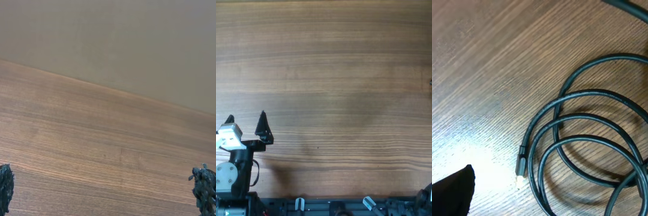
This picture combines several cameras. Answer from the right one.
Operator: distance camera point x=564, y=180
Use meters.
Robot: About 0.197 meters.
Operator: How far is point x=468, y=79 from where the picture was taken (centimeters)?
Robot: Estimated at 21.4 centimeters.
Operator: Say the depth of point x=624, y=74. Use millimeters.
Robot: Point x=624, y=74 sits about 170 millimeters away.
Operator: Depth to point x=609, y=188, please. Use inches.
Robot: That's 7.3 inches.
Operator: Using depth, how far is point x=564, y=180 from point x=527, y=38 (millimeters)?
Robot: Around 146 millimeters, point to point.
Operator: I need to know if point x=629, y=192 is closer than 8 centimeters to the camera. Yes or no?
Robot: no
